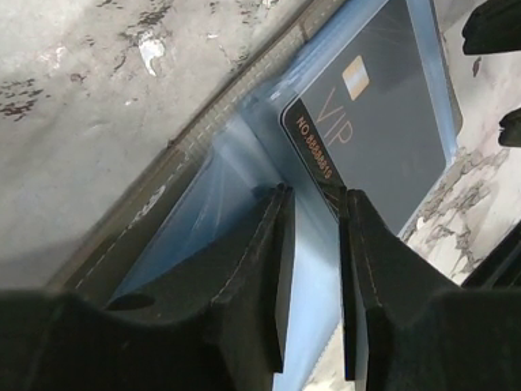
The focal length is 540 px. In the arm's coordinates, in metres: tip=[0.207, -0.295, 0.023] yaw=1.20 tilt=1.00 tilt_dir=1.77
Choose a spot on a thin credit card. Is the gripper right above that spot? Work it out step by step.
Thin credit card: at (359, 127)
Going straight down, the gripper lands at: (307, 197)
Offset right in the picture ≈ 0.020 m
Offset up in the picture ≈ 0.015 m
Picture right, in the arm's axes = (cos(yaw), sin(yaw)) = (cos(1.20), sin(1.20)) = (0.362, 0.932)
Picture up, in the arm's axes = (-sin(yaw), cos(yaw)) = (-0.932, 0.362)
Move = offset right × picture right + offset up × picture up = 0.020 × (0.362, 0.932) + 0.015 × (-0.932, 0.362) = (-0.007, 0.024) m
Goal = tip + move = (0.207, -0.295) + (-0.007, 0.024) = (0.200, -0.271) m
Length of the move = √((-0.007)² + 0.024²) = 0.025 m
Lined up (within 0.02 m)? 0.025 ≥ 0.02, so no
